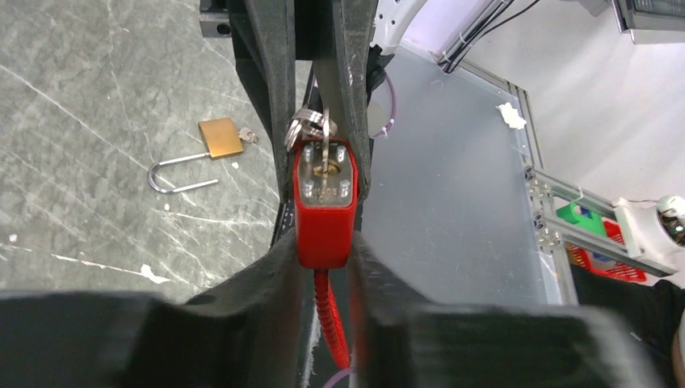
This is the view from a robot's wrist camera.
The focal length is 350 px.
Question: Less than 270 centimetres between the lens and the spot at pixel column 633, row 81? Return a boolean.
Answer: True

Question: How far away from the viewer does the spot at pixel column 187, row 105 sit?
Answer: About 49.6 centimetres.

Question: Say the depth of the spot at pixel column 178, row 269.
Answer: About 39.7 centimetres.

